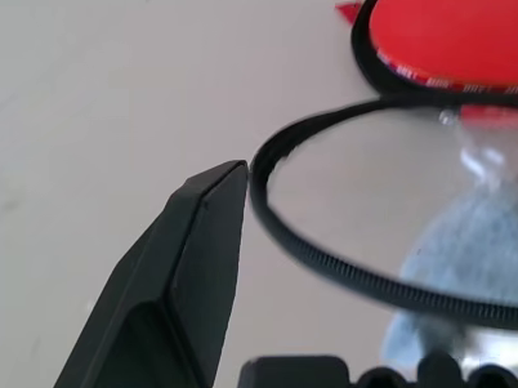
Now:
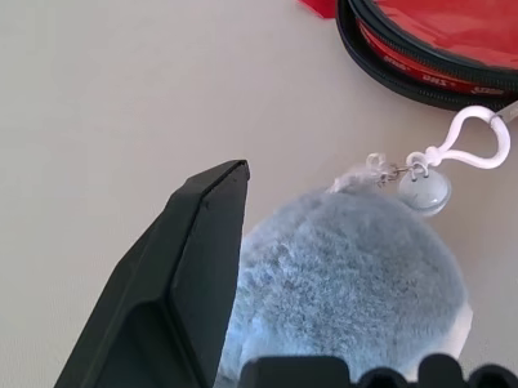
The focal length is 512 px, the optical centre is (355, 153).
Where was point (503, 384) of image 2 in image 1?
on the gripper
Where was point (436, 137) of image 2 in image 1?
out of view
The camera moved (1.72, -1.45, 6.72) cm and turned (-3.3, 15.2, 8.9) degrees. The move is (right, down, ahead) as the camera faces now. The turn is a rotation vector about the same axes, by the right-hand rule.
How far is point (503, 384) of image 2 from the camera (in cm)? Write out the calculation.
Match in image 1: it moves with the camera, so can't triangulate
Estimated depth: about 6.2 cm
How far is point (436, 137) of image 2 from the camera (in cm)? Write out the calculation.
Match in image 1: out of view, so can't triangulate
Estimated depth: about 24.4 cm
